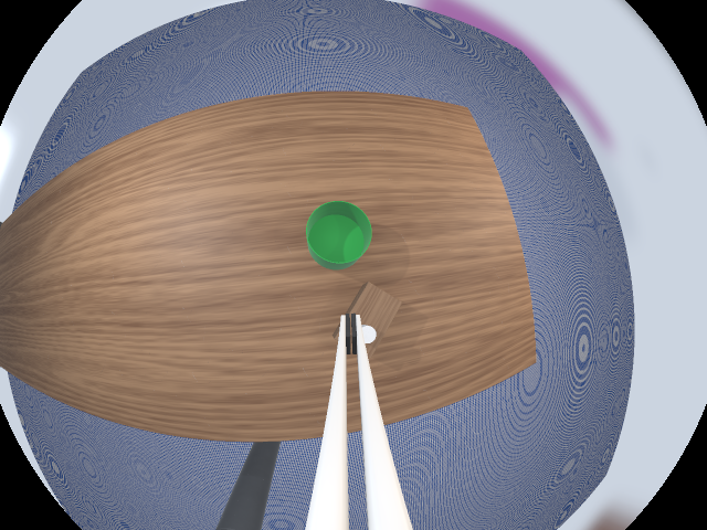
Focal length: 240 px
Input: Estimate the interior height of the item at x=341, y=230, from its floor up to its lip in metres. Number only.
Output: 0.044
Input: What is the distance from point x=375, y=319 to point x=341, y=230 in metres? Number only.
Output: 0.137
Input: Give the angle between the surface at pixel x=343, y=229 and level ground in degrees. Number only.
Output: 0
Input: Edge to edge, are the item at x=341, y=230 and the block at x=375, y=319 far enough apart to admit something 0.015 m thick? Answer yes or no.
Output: Yes.
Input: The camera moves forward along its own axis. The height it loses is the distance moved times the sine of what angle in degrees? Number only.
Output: 76
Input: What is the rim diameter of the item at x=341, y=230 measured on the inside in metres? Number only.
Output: 0.082
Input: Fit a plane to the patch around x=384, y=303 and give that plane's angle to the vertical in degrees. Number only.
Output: 90
